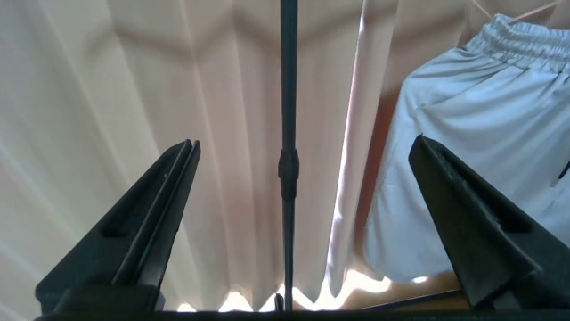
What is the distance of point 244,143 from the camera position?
612mm

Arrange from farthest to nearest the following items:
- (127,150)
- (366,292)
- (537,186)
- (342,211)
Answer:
(366,292)
(342,211)
(127,150)
(537,186)

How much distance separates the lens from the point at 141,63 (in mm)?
470

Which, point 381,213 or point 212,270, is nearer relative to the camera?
point 381,213

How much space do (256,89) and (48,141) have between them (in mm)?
410

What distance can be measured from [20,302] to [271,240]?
2.609 ft

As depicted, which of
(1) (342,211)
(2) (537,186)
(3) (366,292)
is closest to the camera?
(2) (537,186)

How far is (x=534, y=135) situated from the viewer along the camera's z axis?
40.5 centimetres

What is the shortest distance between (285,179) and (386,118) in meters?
0.321

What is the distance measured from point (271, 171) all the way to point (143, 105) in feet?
1.046

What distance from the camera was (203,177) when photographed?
2.236 ft

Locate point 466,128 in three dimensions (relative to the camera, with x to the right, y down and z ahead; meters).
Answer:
(0.317, -0.056, 0.484)

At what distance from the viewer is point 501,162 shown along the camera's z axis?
0.454 m

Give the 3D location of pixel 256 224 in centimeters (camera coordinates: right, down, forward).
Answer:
(-5.9, 16.8, 78.8)

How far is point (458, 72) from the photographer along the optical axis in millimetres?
454

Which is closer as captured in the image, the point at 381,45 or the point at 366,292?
the point at 381,45

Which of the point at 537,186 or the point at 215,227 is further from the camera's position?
the point at 215,227

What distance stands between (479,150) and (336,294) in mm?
792

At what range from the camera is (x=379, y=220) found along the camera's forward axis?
725mm

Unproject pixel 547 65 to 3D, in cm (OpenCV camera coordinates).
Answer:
(35.5, -12.7, 37.6)

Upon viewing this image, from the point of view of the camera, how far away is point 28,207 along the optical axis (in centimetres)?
65.1

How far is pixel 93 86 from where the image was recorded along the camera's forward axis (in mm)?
510

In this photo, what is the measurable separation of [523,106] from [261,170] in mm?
488
